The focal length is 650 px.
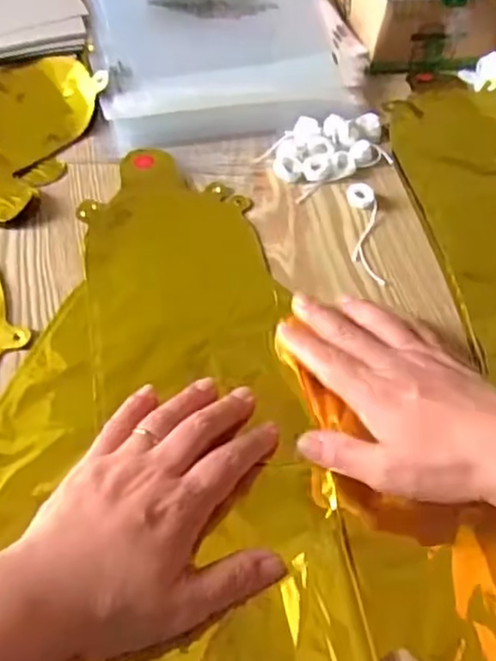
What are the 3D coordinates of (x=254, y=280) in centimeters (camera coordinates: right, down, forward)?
(0.4, -3.5, 44.8)

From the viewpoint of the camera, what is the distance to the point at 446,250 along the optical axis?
0.48 metres

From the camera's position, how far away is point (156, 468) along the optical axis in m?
0.33

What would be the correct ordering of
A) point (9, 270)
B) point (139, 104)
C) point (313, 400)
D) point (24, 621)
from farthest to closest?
point (139, 104) > point (9, 270) > point (313, 400) > point (24, 621)

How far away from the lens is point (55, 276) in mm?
444

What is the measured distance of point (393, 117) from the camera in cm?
55.0

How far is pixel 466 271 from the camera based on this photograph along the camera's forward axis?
0.47 metres

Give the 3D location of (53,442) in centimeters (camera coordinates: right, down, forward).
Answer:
(-11.0, 6.3, 37.7)

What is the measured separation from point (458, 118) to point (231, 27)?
0.23 m

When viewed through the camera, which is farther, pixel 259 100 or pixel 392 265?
pixel 259 100

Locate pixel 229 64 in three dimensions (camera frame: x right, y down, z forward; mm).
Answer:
(-16, -235, 570)

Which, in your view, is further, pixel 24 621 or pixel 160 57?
pixel 160 57

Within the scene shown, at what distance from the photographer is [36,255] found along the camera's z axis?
1.487 feet

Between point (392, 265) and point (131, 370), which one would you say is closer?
point (131, 370)

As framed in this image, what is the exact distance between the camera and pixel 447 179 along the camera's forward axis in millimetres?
515

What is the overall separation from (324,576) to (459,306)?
0.678ft

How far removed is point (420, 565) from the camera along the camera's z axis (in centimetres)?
34.9

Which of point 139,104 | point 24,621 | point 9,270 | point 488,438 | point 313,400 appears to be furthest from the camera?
point 139,104

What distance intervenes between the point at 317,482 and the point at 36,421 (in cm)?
16.5

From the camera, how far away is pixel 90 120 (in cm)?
52.5

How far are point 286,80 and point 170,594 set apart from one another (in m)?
0.43

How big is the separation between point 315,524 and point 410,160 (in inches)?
12.35

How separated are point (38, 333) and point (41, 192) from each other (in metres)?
0.12
